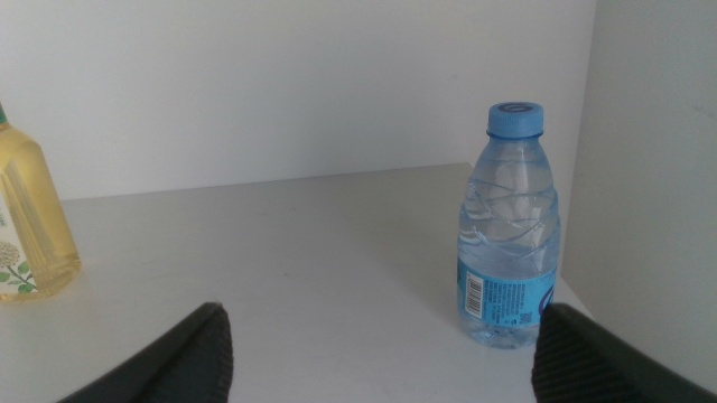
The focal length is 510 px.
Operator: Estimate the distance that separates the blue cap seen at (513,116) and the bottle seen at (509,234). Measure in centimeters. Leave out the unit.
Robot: 7.3
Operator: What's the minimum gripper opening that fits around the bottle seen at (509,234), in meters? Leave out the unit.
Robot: 0.062
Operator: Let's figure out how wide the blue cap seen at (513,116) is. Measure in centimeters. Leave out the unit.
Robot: 3.1
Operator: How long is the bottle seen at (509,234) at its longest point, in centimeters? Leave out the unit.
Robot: 16.4
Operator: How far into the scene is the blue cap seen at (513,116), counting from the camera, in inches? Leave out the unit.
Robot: 11.7
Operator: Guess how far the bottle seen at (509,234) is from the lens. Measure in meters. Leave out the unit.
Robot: 0.316
